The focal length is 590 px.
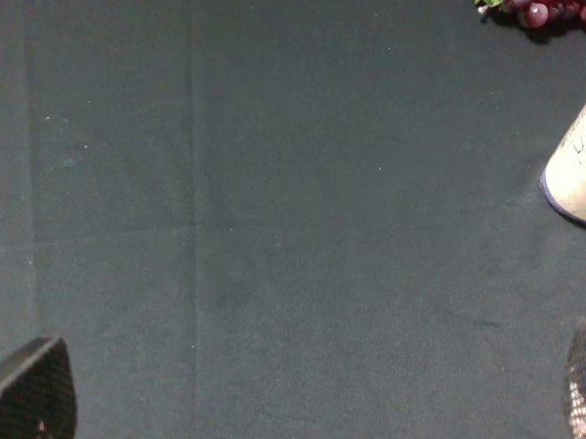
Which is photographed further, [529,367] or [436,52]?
[436,52]

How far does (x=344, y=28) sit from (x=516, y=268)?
0.782 ft

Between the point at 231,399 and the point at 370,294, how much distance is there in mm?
105

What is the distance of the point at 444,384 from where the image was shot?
343mm

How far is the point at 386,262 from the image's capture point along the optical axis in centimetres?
38.1

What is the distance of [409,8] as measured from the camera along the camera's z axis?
50.6 centimetres

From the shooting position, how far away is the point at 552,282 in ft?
1.25

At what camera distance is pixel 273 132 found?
0.43 metres

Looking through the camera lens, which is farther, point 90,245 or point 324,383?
point 90,245

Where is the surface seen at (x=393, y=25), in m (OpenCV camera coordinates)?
(0.083, -0.160, 0.495)

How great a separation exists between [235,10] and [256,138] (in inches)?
5.31

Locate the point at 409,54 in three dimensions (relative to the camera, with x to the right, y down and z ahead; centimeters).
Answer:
(9.3, -13.2, 47.8)

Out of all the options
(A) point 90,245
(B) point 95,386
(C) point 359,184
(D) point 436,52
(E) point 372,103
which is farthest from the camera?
(D) point 436,52

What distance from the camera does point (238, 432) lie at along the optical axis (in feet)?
1.06

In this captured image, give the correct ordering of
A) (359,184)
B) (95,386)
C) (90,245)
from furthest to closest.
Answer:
(359,184), (90,245), (95,386)

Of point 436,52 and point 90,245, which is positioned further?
point 436,52

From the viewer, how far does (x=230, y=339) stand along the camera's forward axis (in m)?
0.35

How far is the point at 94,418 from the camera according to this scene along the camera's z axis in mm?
325

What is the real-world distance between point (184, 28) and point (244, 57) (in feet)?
0.19

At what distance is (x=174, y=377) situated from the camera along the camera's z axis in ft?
1.11

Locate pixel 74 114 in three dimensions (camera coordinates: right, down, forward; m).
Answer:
(-0.157, -0.076, 0.430)

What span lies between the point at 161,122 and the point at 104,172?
0.06 m

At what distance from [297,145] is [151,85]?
121 mm
